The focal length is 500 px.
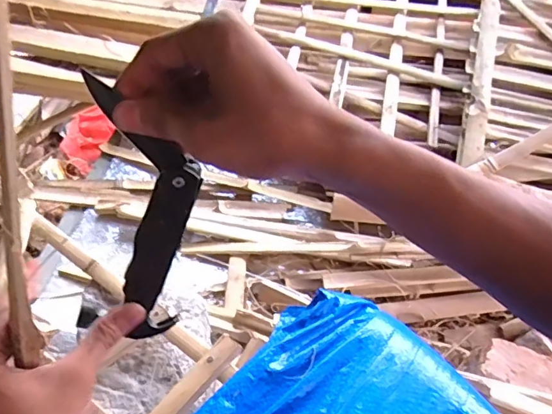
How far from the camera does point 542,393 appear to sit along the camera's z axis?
1.914 ft

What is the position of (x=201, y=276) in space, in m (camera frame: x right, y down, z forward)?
(-0.115, 0.108, 0.763)

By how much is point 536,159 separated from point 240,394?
1.946 feet

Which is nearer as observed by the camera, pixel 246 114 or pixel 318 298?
pixel 246 114

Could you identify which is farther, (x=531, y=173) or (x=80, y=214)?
(x=80, y=214)

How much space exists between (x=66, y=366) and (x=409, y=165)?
241 millimetres

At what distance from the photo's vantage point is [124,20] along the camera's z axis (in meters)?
1.01

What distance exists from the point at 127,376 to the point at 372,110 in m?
0.56

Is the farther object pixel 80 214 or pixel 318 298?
pixel 80 214

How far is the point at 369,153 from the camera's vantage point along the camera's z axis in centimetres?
25.8

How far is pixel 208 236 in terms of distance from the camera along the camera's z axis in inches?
32.10

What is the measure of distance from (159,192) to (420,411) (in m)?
0.32

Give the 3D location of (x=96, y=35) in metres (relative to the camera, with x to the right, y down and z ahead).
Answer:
(-0.355, -0.337, 1.010)

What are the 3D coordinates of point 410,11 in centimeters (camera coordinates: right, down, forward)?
(25.9, -37.2, 97.4)

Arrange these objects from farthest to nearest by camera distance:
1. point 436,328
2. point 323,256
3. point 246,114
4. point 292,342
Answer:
point 323,256 > point 436,328 > point 292,342 > point 246,114

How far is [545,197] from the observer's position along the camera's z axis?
739mm

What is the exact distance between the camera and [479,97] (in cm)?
81.2

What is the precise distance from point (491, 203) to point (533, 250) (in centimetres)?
3.7

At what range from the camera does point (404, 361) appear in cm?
48.6

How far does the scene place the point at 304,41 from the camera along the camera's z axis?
0.91 m

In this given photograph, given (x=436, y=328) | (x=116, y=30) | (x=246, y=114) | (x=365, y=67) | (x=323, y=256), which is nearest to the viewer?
(x=246, y=114)

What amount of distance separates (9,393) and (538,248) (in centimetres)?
31.4

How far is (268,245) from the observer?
0.80 meters
